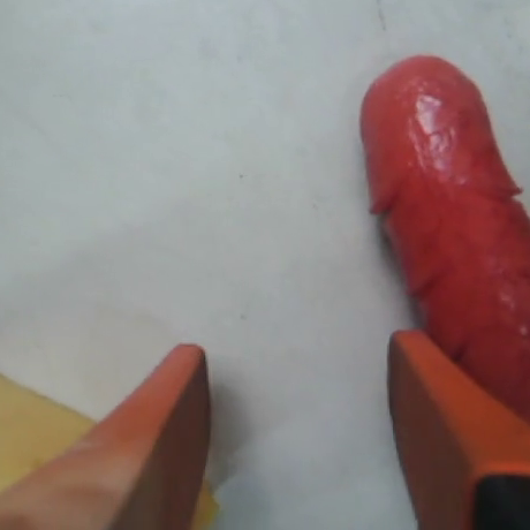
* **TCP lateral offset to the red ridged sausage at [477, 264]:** 3.2 cm right
